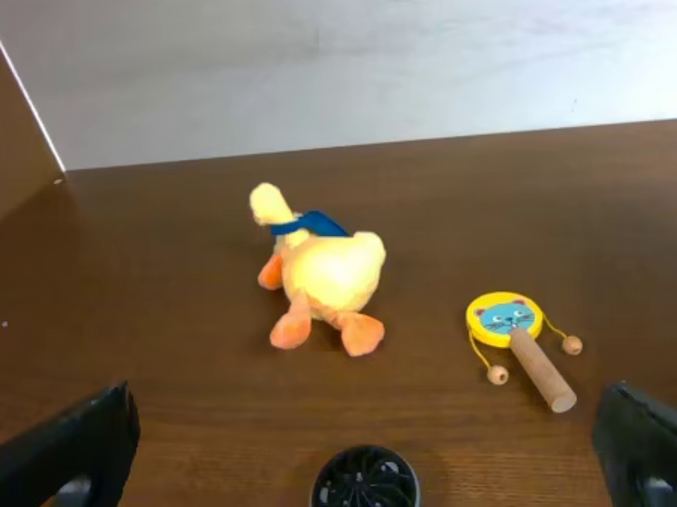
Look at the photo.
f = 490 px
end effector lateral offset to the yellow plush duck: 3cm to the left.
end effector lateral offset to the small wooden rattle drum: 9cm to the right.
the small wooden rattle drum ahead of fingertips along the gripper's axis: 20cm.
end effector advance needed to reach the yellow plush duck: 22cm.
